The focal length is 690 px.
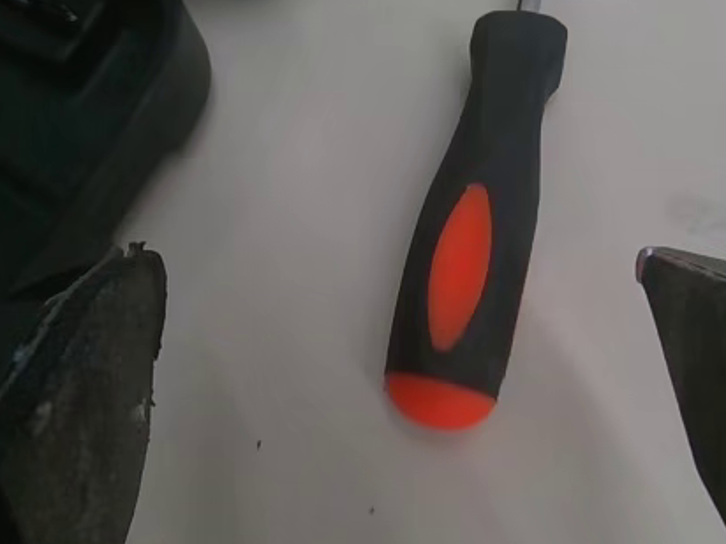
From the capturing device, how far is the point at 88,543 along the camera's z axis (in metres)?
0.068

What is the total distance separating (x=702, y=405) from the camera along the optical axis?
0.279 feet

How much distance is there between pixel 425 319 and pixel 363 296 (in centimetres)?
2.7

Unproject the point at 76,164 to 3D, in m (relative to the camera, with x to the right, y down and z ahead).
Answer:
(-0.065, -0.024, 0.154)

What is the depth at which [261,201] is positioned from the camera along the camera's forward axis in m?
0.170

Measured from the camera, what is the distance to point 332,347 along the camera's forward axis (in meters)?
0.157

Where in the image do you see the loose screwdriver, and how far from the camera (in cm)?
[462, 243], 13.9 cm

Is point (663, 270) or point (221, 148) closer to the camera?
point (663, 270)

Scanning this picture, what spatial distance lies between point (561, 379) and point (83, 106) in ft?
0.409

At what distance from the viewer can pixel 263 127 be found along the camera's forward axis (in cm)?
17.7

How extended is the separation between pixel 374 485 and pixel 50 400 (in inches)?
3.77

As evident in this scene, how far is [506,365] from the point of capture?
13.8 cm

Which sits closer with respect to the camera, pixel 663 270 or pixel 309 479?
pixel 663 270

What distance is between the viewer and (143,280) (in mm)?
90

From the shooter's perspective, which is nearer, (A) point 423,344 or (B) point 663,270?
(B) point 663,270

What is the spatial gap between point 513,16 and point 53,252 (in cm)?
11.6

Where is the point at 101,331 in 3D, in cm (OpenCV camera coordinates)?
(-2.8, 0.6, 7.3)

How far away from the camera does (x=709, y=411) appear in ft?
0.273
